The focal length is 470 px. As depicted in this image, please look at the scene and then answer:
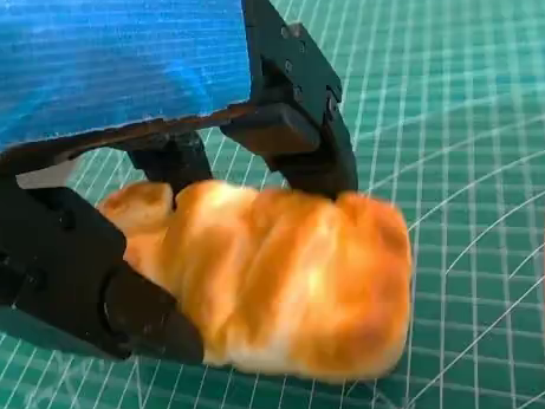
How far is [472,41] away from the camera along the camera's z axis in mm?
237

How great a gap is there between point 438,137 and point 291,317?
4.87 inches

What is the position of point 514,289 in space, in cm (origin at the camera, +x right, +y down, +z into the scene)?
(7.8, 2.7, 15.5)

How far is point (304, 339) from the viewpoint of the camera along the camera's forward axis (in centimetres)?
11.7

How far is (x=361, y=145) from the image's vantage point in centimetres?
21.2

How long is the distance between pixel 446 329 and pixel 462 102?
11.0 centimetres

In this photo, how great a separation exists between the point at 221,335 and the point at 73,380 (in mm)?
89

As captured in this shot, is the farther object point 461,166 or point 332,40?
point 332,40

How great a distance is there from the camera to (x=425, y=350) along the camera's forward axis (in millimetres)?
150

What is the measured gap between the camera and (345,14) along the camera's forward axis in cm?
28.4

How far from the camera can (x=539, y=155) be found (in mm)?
185

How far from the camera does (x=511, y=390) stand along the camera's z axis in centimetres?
13.7

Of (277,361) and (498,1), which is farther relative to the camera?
(498,1)

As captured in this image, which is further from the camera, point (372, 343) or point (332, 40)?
point (332, 40)

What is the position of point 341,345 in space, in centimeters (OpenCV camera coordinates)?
(1.7, 3.5, 11.7)

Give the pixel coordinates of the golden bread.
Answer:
(276,280)

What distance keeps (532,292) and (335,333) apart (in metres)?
0.08

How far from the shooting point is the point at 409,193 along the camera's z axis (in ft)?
0.62
